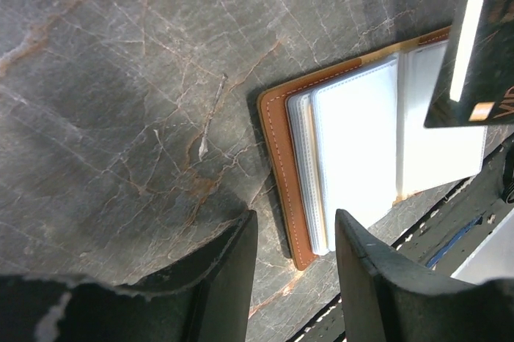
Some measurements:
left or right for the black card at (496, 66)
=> right
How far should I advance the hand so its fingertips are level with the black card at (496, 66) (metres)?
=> 0.044
